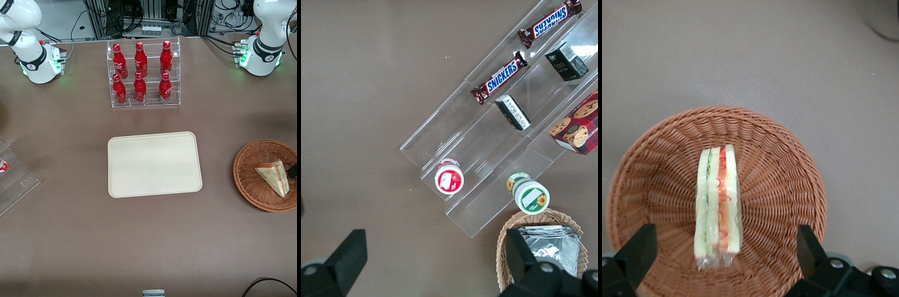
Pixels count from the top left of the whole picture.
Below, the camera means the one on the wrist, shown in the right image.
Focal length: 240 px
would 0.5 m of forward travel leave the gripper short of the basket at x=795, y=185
no
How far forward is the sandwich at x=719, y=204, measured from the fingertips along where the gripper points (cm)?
11 cm
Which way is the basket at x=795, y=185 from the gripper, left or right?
right
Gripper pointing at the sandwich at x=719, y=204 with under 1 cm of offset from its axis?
no
